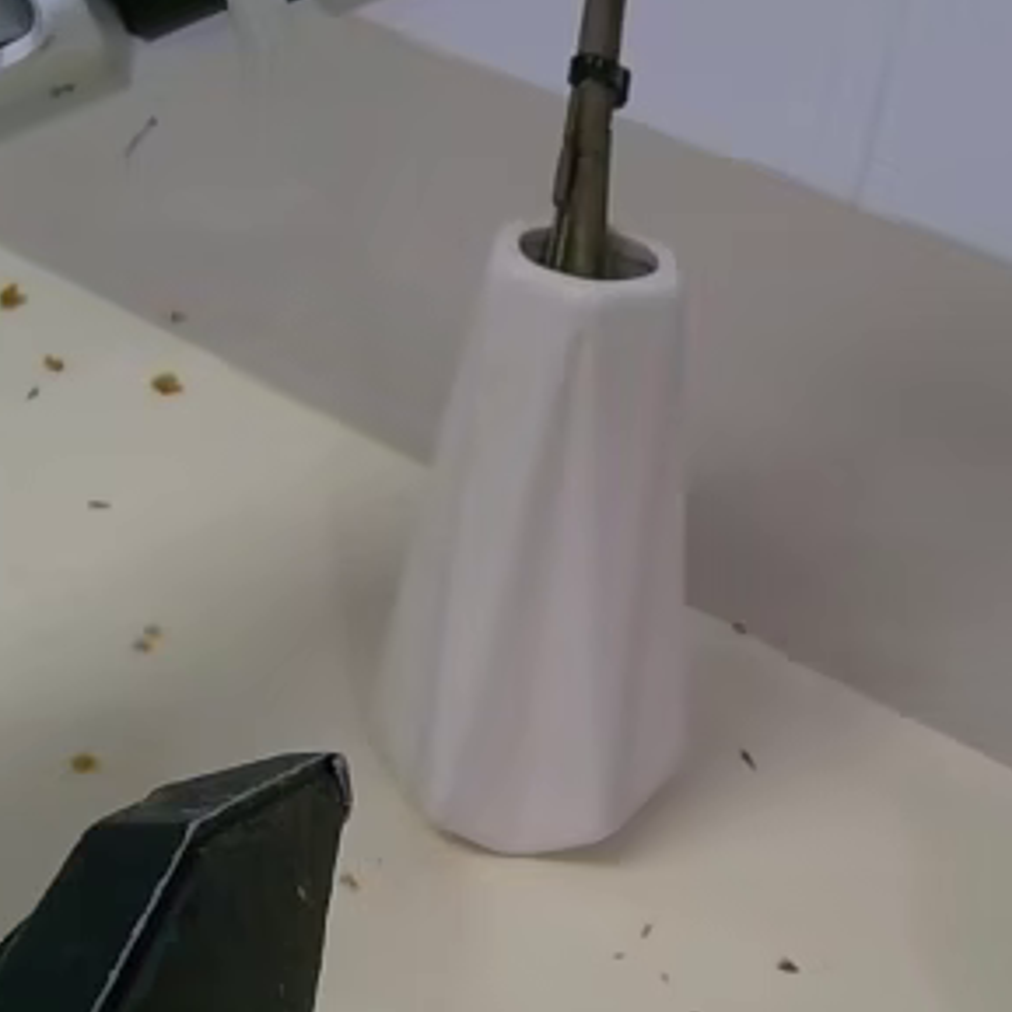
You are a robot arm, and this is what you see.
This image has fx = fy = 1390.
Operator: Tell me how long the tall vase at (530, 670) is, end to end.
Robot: 14.9 cm
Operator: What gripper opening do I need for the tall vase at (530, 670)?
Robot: 6.2 cm
